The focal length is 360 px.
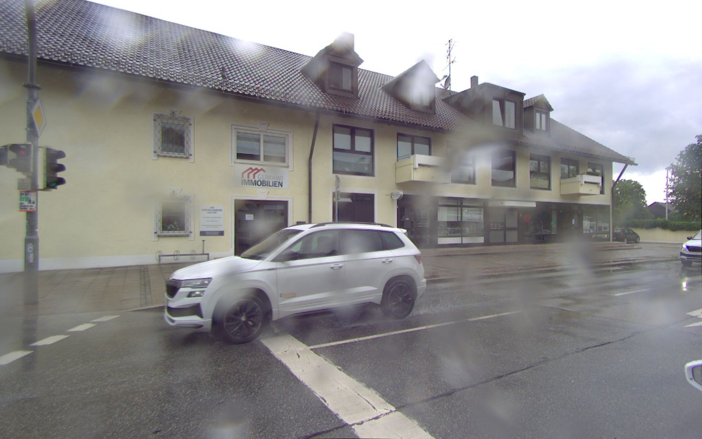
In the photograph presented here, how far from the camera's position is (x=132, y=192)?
12.2m

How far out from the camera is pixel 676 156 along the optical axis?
38.9 m

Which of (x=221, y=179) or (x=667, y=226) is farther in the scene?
(x=667, y=226)

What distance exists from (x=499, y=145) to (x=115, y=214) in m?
19.5

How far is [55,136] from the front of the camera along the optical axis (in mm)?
11224

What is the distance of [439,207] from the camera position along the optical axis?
64.1ft

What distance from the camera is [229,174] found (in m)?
13.8

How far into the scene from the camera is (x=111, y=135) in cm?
1196

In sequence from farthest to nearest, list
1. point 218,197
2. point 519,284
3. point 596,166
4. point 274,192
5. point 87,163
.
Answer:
point 596,166, point 274,192, point 218,197, point 87,163, point 519,284

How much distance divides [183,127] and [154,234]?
383cm

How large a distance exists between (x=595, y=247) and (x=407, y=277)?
21.8m

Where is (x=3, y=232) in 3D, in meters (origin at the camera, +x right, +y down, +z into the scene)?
(-10.35, 0.30, 10.65)

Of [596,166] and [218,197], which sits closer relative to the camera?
[218,197]

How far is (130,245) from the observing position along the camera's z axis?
12.2 meters

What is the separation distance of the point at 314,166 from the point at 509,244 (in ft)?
38.7

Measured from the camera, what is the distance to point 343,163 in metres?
16.5

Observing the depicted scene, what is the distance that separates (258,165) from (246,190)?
1.11 meters

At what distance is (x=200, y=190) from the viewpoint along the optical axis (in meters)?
13.3

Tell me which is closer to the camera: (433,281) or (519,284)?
(433,281)

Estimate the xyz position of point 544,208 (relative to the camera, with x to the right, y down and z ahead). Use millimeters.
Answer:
(16737, -1159, 31649)

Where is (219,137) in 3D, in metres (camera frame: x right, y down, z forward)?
(-5.06, -3.09, 13.65)

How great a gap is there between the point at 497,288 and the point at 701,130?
148ft

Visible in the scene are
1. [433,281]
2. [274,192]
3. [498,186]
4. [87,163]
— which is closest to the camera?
[433,281]
